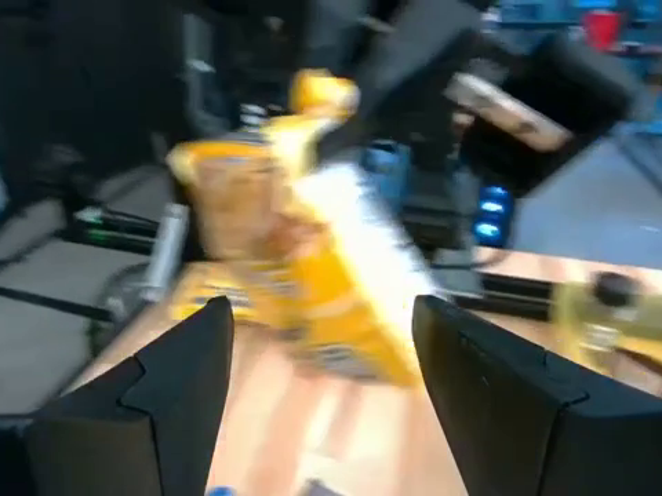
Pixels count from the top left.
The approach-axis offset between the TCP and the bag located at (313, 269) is 24 millimeters.
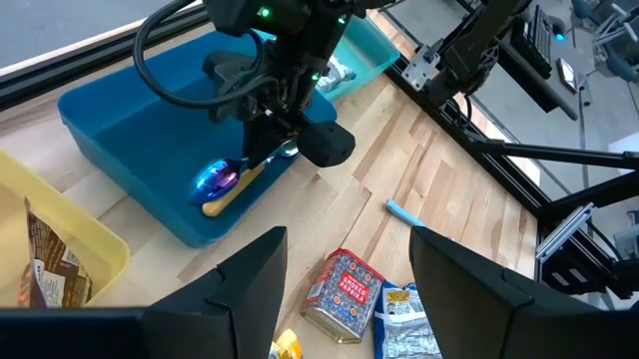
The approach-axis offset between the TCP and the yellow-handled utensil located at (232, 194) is 246 millimeters.
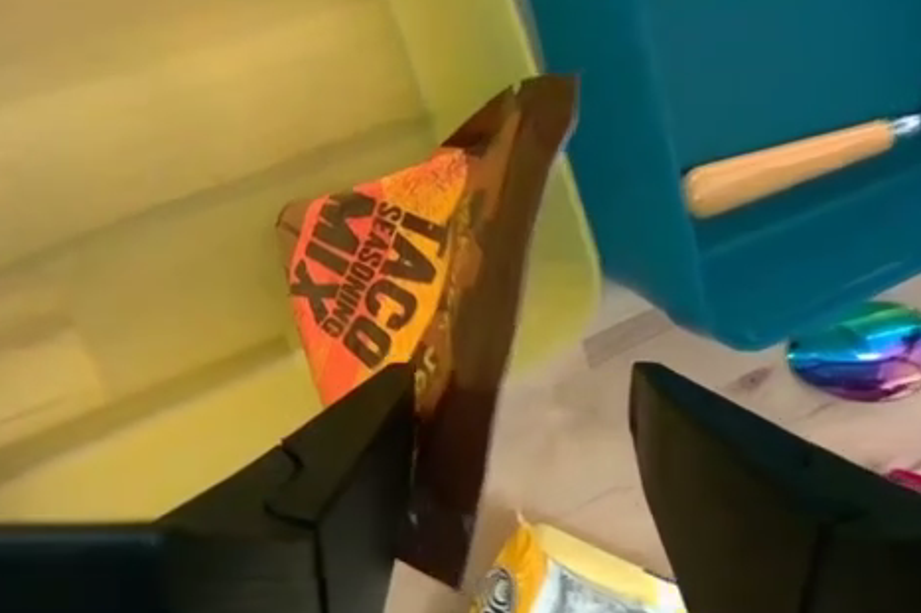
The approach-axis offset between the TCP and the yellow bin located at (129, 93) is 88 millimeters.
